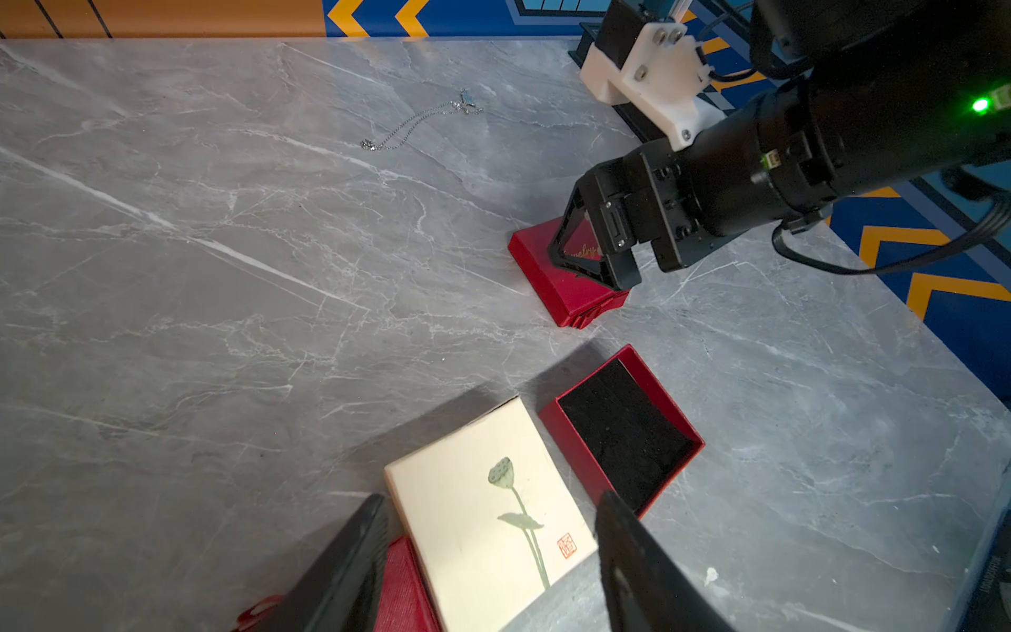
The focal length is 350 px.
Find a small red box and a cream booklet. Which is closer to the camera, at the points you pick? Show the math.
Small red box: at (556, 420), depth ≈ 24.4 cm
Cream booklet: at (496, 527), depth ≈ 18.5 cm
Comparison: 18.5 < 24.4
Closer to the camera: cream booklet
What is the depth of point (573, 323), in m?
0.30
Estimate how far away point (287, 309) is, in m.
0.25
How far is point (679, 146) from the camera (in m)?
0.19
